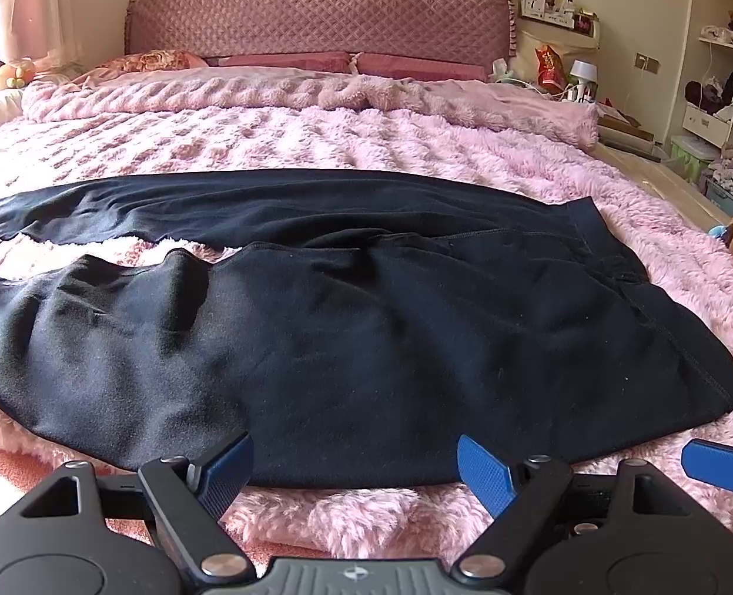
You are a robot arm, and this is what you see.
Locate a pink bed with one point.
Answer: (353, 136)
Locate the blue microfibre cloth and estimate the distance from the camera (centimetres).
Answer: I don't see any blue microfibre cloth in this image.
